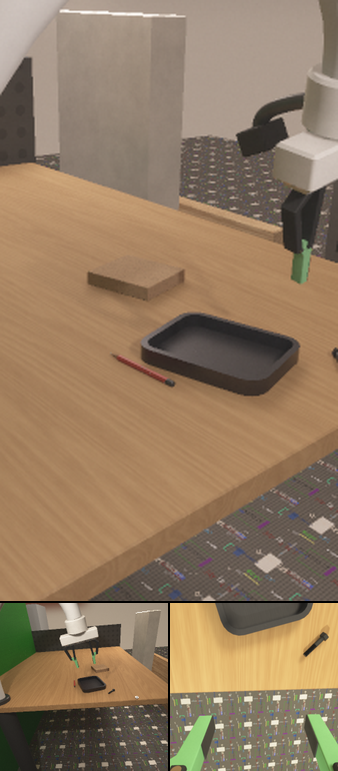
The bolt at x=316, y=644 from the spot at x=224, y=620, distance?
approx 140 millimeters
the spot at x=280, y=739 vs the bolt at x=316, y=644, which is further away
My answer is the spot at x=280, y=739.
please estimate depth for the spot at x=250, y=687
I'd estimate 276 millimeters.
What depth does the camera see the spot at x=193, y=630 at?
About 235 millimeters.
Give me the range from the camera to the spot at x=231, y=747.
Somewhere near 1258 millimeters.
